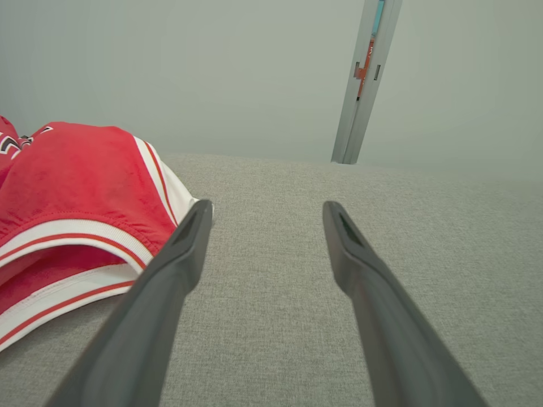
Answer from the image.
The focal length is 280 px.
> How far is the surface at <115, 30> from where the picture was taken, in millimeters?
~607 mm
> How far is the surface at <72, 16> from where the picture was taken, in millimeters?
~587 mm
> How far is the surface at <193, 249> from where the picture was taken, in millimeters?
~82 mm
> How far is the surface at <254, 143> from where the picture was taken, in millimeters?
~759 mm
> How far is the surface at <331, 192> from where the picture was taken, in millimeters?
~374 mm
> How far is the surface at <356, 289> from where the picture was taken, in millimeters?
~77 mm
